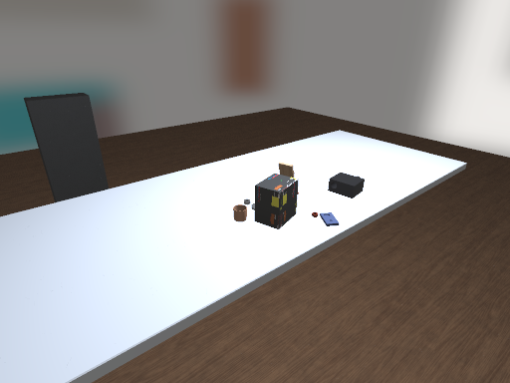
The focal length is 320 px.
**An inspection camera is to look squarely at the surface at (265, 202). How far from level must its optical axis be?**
0°

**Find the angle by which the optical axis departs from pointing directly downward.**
64°

